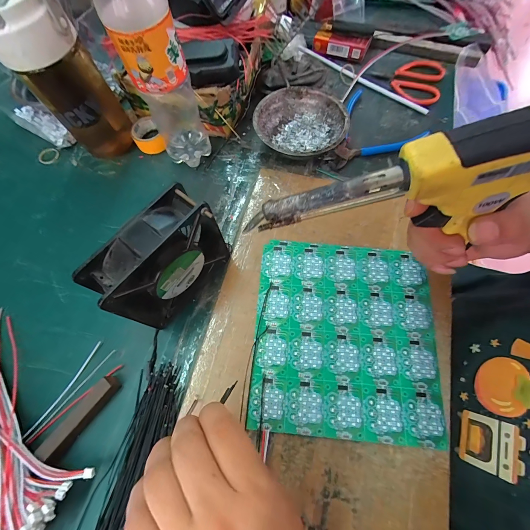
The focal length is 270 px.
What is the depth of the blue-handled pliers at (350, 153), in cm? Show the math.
Edge pixels: (354, 91), (426, 135)
True size across the line of sight: about 12.2 cm
Apparent size = sqrt((426 - 354)^2 + (135 - 91)^2) = 84 px
Distance from the camera = focal length * true size / apparent size = 270 * 12.2 / 84 = 39.2 cm
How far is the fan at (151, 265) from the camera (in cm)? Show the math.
Edge pixels: (99, 308), (208, 204)
True size across the line of sight: about 15.3 cm
Apparent size = sqrt((208 - 99)^2 + (308 - 204)^2) = 151 px
Distance from the camera = focal length * true size / apparent size = 270 * 15.3 / 151 = 27.4 cm
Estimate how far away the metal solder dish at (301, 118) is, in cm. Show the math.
Edge pixels: (252, 122), (350, 122)
True size across the line of sight: about 13.8 cm
Apparent size = 350 - 252 = 98 px
Distance from the camera = focal length * true size / apparent size = 270 * 13.8 / 98 = 38.0 cm
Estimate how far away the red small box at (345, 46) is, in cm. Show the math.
Edge pixels: (312, 42), (367, 50)
True size across the line of sight: about 9.2 cm
Apparent size = sqrt((367 - 312)^2 + (50 - 42)^2) = 56 px
Distance from the camera = focal length * true size / apparent size = 270 * 9.2 / 56 = 44.4 cm
